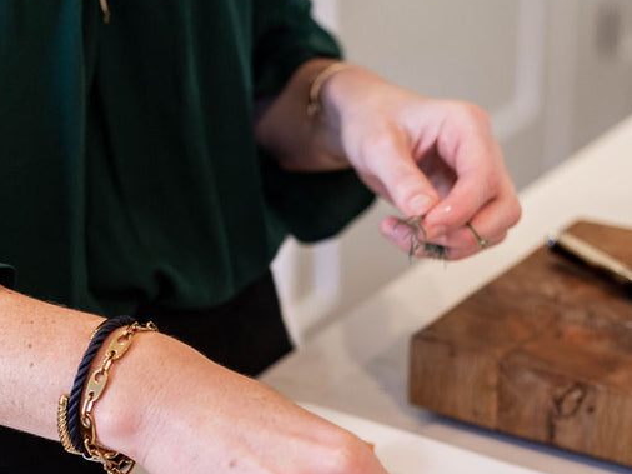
Estimate depth: the navy blue cord bracelet @ (84, 378). No need to be exact.
About 772 mm.
